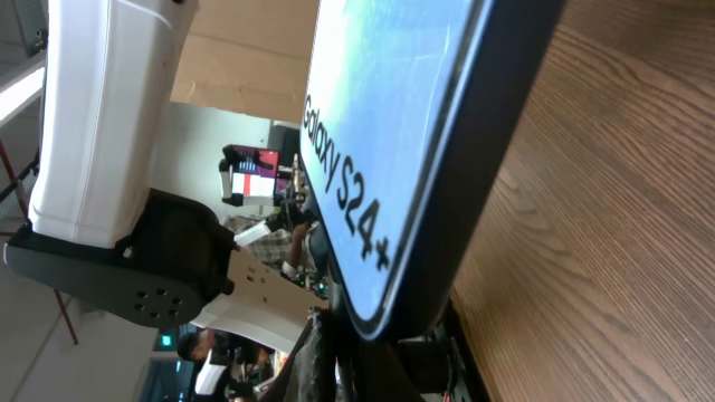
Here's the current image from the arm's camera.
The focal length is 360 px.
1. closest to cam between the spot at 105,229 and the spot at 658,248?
The spot at 105,229.
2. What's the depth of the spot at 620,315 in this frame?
~28.6 cm.
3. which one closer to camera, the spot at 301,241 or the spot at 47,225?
The spot at 47,225.
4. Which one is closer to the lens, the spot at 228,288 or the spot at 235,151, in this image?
The spot at 228,288.
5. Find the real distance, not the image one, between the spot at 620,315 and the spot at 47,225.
~41.5 cm.
